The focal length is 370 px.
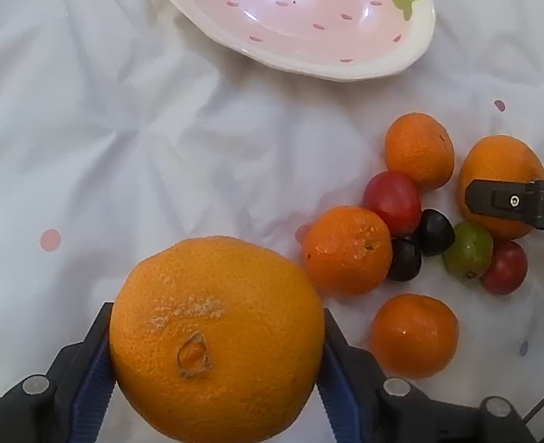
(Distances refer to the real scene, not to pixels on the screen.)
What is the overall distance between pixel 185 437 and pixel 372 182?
0.148 metres

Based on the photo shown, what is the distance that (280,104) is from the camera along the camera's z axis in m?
0.197

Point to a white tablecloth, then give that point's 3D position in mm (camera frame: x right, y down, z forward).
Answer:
(4, 106), at (-144, -65, 156)

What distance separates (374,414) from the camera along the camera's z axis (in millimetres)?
71

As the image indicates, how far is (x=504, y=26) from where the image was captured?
0.255 m

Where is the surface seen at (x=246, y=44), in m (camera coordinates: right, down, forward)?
(-0.011, -0.096, 0.185)

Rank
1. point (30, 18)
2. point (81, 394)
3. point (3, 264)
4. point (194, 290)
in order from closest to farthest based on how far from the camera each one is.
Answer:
point (81, 394)
point (194, 290)
point (3, 264)
point (30, 18)

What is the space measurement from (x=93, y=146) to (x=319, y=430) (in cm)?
17.7

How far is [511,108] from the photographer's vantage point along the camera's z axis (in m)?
0.232

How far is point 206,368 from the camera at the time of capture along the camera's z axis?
3.13 inches

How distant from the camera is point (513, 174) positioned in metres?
0.173

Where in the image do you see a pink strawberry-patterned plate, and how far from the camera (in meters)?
(423,34), 0.214 meters

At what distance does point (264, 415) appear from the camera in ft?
0.267

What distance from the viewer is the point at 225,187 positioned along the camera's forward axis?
17.5cm

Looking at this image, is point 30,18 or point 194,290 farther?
point 30,18

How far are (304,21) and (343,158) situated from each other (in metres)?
0.104

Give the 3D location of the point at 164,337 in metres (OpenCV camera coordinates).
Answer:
(-0.025, 0.028, 0.082)

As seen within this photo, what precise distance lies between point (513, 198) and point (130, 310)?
0.170m

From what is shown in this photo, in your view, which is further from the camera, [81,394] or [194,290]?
[194,290]
